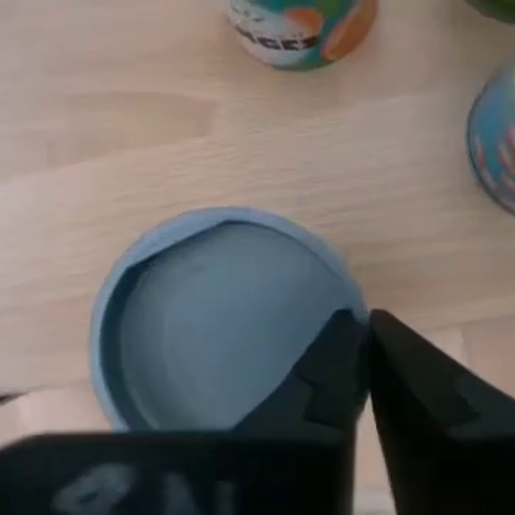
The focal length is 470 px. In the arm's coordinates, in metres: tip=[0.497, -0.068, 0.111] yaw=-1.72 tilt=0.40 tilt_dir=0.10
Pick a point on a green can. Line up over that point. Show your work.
Green can: pixel (298, 33)
Spot straight below the gripper: (364, 310)
Offset right in the picture ≈ -0.022 m
Offset up in the picture ≈ 0.095 m
Picture right, in the arm's axes = (cos(yaw), sin(yaw)) = (cos(-1.72), sin(-1.72)) = (-0.149, -0.989)
Picture up, in the arm's axes = (-sin(yaw), cos(yaw)) = (0.989, -0.149)
Move = offset right × picture right + offset up × picture up = -0.022 × (-0.149, -0.989) + 0.095 × (0.989, -0.149) = (0.097, 0.008) m
New position = tip + move = (0.497, -0.068) + (0.097, 0.008) = (0.594, -0.060) m
Length of the move = √(0.097² + 0.008²) = 0.097 m
Lined up to begin with (within 0.02 m)? 0.097 ≥ 0.02, so no
